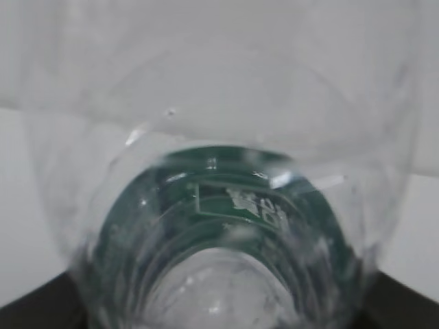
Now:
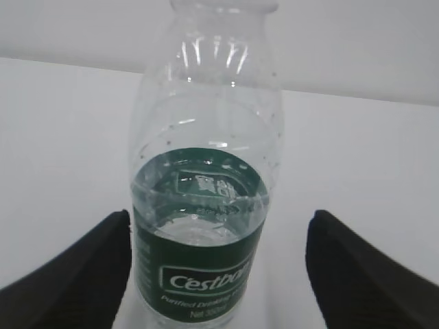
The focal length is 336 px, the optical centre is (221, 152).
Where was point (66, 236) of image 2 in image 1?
out of view
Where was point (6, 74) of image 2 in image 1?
[14, 128]
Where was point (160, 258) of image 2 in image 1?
moved
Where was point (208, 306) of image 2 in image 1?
out of view
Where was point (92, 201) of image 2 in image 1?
hidden
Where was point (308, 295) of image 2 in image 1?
out of view
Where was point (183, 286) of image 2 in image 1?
out of view
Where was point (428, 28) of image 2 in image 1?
out of view
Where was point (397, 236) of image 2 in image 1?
out of view
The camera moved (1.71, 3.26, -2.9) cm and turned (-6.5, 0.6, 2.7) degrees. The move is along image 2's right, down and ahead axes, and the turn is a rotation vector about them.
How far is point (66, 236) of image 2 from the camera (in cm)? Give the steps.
Same point in image 1: out of view, so can't triangulate
Depth by eye ≈ 21.3 cm
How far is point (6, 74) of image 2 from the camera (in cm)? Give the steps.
Same point in image 1: (14, 128)
Lens distortion: small
Without the rotation = (14, 128) rotated by (6.5, -0.6, -2.7) degrees = (5, 99)
Disparity in y = 99 − 74 = 25 px
Pixels from centre = 99 − 152 = -53 px
Depth = (focal length × move down − pixels from centre × move ahead) ÷ disparity = (336 × 3.26 − (-53) × (-2.9)) ÷ 25 = (1095.36 − 153.7) ÷ 25 = 941.66 ÷ 25 = 37.7 cm
